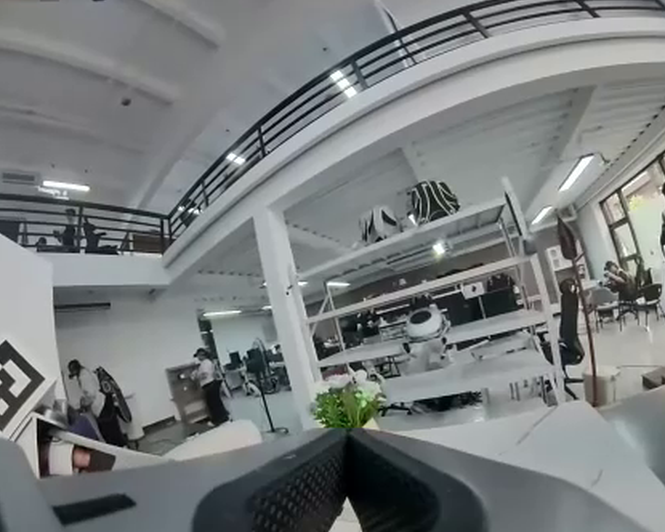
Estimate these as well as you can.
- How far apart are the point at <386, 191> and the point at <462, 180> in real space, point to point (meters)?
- 1.10 m
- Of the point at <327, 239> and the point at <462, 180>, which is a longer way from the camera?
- The point at <327, 239>
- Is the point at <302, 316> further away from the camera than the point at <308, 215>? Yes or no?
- No
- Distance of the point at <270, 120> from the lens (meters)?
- 3.00 m
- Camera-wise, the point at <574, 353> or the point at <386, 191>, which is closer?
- The point at <574, 353>
